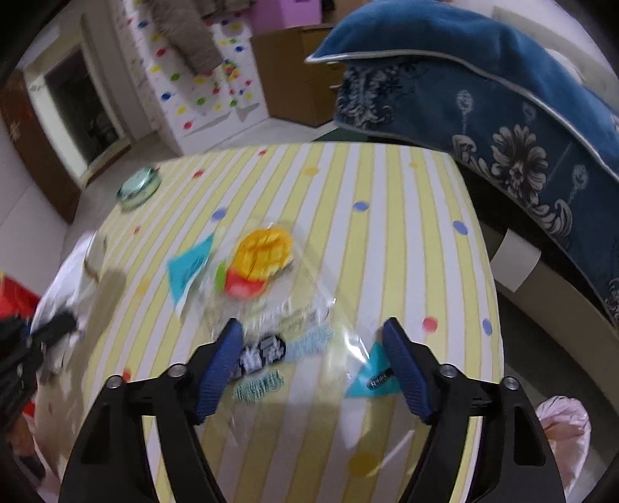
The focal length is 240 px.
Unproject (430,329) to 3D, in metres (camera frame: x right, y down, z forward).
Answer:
(0.065, 0.037, 0.118)

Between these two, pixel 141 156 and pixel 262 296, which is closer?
pixel 262 296

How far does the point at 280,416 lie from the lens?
0.337 ft

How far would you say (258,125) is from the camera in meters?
1.298

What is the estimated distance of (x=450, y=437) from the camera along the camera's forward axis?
43mm

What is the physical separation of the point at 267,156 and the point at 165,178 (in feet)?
0.484

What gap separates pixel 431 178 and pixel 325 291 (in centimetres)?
14.7

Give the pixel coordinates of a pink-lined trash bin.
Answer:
[565, 430]

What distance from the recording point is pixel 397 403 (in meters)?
0.099

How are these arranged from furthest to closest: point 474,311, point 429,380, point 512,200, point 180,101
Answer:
point 180,101, point 512,200, point 474,311, point 429,380

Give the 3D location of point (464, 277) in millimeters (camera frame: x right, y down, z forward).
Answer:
(100, 9, 135)

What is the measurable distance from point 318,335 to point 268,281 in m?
0.047

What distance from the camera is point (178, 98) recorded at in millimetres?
886

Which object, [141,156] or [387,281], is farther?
[141,156]

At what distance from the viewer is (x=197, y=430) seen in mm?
99

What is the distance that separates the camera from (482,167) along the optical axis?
26.0cm

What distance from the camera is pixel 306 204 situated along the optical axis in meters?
0.186

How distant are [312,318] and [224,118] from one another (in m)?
1.441

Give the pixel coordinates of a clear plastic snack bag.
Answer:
(267,286)
